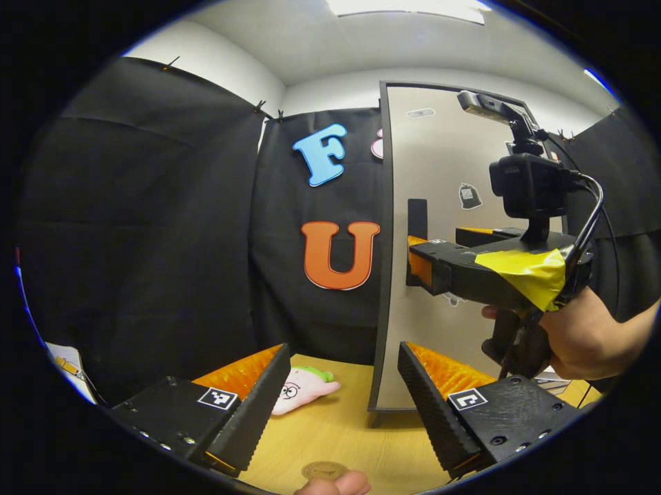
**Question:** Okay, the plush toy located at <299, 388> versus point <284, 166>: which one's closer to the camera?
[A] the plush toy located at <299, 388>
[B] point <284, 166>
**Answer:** [A] the plush toy located at <299, 388>

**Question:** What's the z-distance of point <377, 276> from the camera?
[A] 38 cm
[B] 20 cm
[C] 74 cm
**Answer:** [C] 74 cm

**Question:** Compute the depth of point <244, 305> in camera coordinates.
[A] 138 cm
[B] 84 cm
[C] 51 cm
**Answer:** [B] 84 cm

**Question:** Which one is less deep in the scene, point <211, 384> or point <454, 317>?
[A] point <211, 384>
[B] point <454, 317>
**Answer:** [A] point <211, 384>

